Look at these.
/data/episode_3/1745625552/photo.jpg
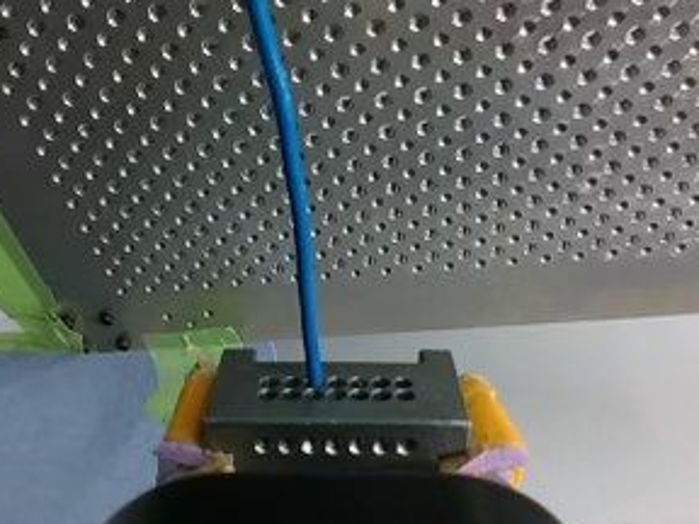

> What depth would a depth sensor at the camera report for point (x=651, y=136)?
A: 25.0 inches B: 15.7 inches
B
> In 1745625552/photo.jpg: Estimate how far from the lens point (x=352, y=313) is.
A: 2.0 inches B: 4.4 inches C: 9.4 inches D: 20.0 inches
D
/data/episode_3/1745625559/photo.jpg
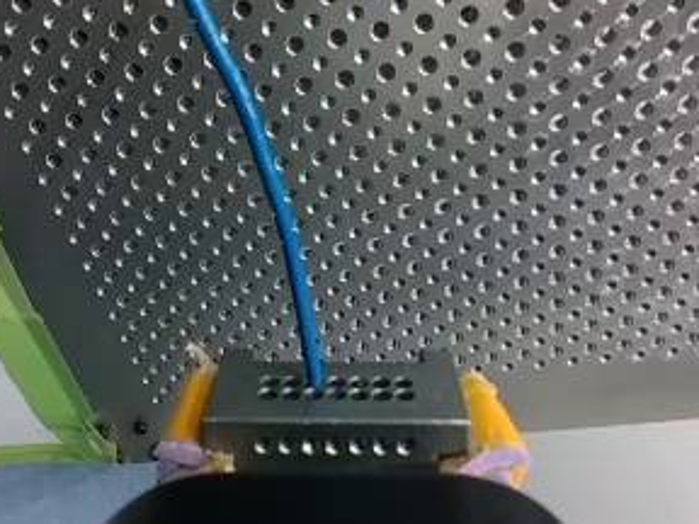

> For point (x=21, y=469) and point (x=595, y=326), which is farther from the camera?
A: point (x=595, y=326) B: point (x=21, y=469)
B
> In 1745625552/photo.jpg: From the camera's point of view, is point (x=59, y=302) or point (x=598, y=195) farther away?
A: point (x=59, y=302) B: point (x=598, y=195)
A
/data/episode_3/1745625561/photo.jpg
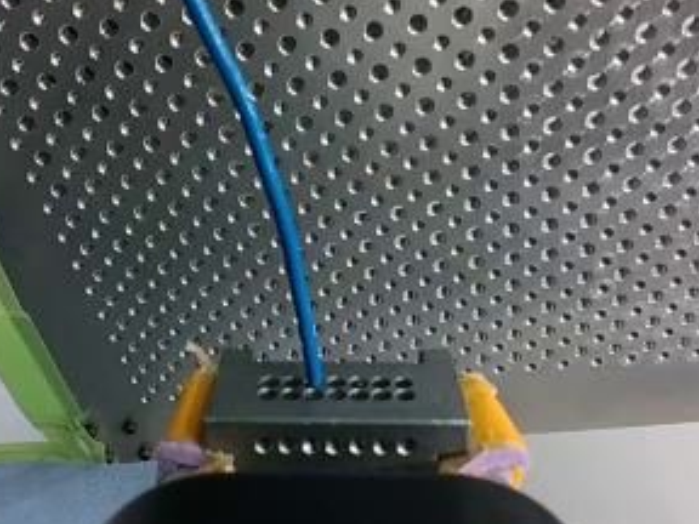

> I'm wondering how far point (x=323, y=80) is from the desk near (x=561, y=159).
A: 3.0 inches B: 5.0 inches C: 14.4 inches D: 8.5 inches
B
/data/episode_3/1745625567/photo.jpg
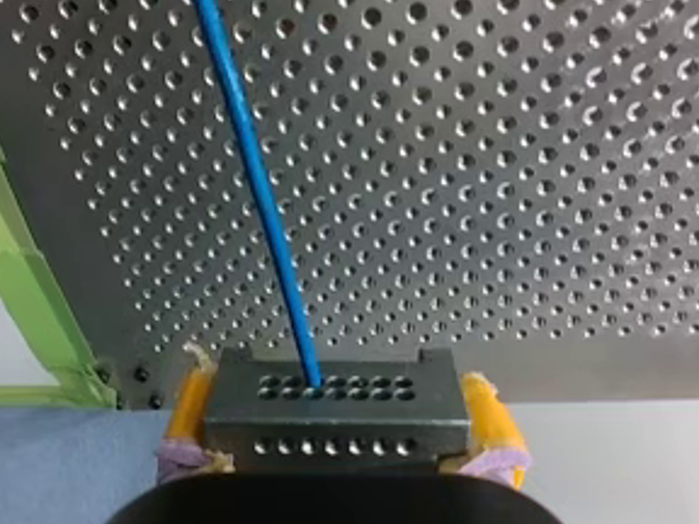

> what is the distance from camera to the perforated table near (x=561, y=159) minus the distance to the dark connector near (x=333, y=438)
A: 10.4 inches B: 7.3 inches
A
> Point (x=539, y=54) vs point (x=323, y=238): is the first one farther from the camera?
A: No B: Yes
A
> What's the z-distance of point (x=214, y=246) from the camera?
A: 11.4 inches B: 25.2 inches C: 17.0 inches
C
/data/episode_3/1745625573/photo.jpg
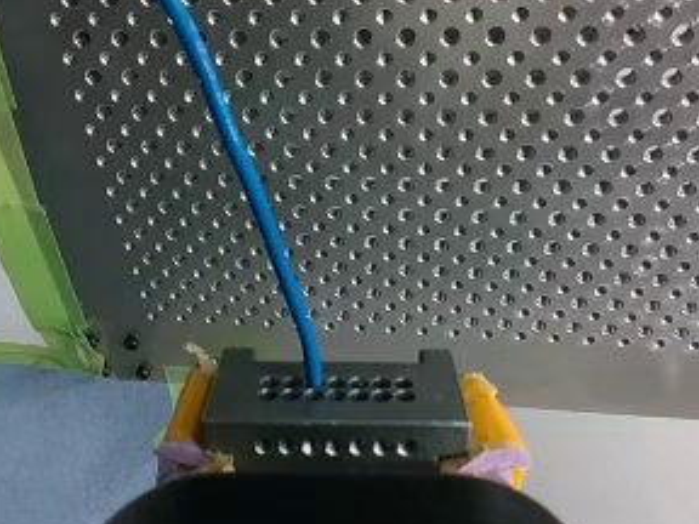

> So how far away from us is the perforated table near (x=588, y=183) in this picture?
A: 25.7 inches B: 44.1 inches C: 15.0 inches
C
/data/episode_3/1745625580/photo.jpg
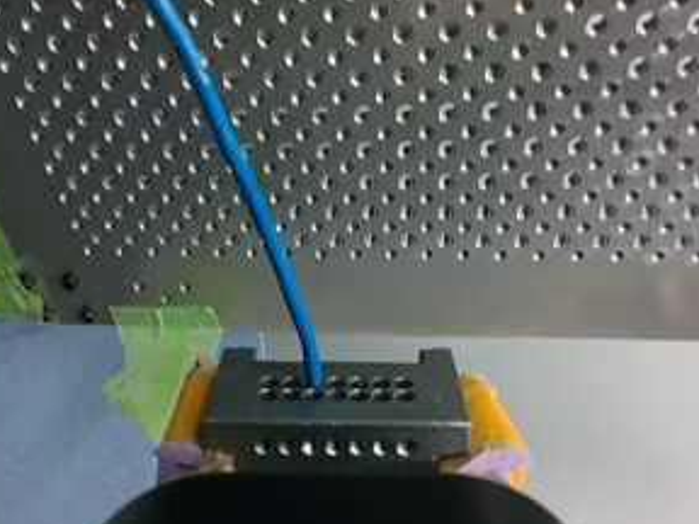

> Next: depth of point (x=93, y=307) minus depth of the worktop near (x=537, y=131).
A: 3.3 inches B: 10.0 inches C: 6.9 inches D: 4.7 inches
D
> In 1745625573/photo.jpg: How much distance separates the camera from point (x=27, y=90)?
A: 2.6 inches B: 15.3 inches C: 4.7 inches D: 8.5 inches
B
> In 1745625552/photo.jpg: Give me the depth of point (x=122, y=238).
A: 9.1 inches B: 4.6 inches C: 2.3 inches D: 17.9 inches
D
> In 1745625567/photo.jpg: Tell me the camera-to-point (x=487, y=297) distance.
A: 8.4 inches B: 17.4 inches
B
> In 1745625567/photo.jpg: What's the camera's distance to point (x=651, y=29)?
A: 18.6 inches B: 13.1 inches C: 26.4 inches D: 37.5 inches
B
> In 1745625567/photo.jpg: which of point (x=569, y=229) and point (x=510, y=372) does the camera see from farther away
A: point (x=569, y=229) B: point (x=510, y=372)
B
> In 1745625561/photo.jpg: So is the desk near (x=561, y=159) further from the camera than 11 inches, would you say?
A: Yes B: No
A
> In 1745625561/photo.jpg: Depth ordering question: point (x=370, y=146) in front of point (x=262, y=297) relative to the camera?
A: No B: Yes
B
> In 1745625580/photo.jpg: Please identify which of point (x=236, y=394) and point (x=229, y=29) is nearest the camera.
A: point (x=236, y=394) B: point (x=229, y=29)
A
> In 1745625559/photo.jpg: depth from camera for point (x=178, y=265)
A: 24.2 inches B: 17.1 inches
B
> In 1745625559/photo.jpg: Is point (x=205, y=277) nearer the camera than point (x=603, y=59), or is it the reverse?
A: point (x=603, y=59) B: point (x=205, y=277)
A
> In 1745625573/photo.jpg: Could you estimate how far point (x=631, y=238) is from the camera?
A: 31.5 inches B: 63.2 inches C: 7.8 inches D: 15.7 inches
D
